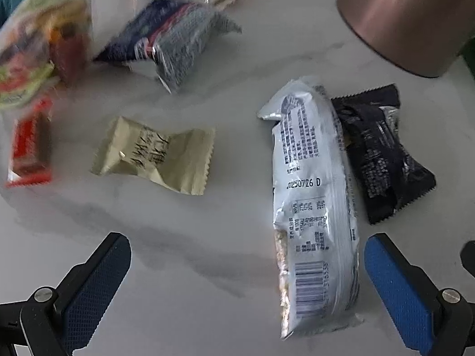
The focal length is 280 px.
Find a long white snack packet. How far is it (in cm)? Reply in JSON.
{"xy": [314, 214], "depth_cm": 13.5}
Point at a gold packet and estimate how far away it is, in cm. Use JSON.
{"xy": [174, 161], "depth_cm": 14.1}
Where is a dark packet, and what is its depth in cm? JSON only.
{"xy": [392, 179], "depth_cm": 15.0}
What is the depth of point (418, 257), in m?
0.150
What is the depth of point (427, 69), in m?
0.210
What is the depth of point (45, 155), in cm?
14.1
